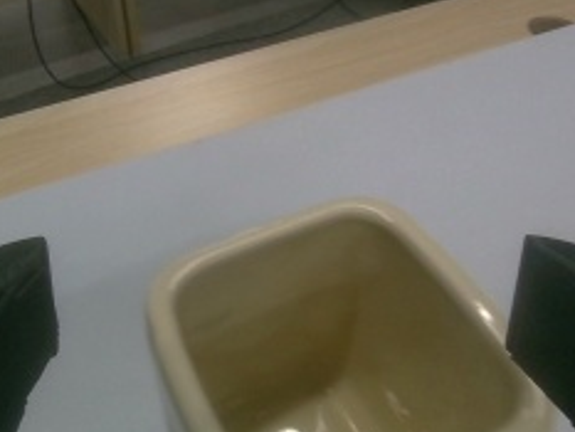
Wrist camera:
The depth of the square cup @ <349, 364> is 22 cm.
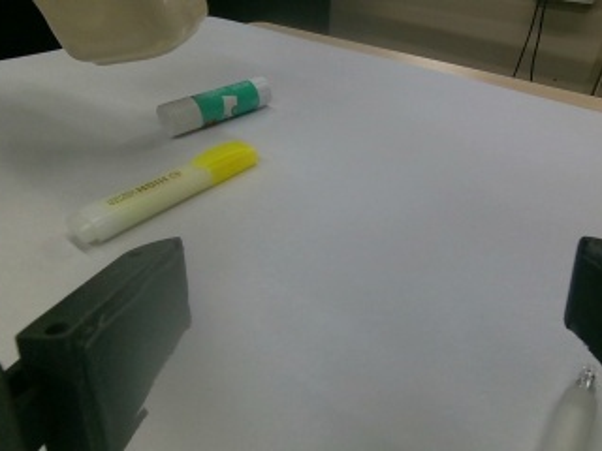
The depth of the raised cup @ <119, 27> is 25 cm.
